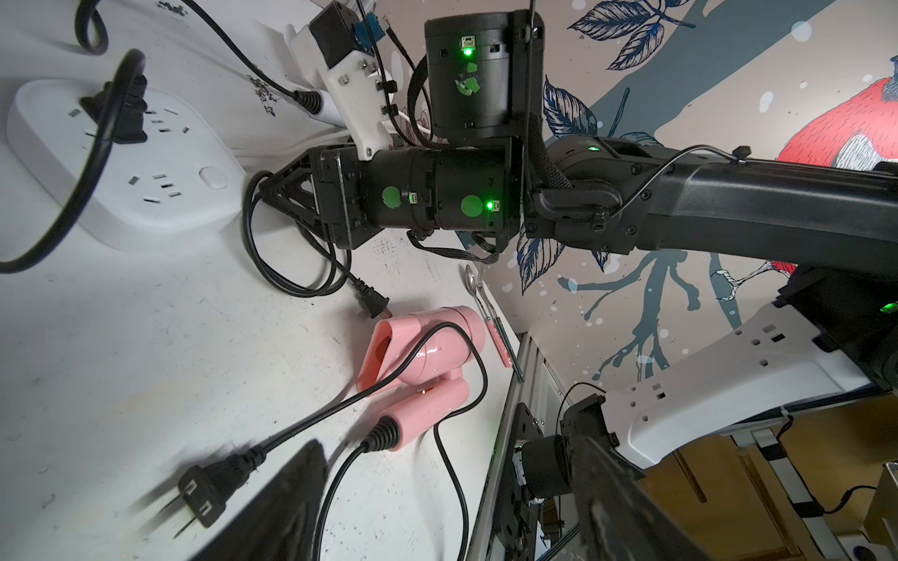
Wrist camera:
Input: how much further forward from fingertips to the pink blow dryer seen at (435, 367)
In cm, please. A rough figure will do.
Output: 17
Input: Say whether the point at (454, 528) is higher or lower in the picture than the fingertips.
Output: lower
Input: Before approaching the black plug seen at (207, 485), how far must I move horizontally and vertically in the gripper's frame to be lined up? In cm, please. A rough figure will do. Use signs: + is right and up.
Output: (-12, -8)
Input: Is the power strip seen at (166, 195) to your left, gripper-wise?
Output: yep
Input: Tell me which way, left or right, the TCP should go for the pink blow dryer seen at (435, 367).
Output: left
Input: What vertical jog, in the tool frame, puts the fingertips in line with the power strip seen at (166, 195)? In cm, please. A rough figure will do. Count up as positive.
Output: 4
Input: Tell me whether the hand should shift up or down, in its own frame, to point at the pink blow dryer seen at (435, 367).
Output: down
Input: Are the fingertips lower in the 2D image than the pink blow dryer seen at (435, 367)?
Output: yep
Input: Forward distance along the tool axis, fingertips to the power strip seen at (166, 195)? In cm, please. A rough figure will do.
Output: 13
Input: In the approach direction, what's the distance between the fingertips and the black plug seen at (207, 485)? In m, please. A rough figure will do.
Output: 0.04
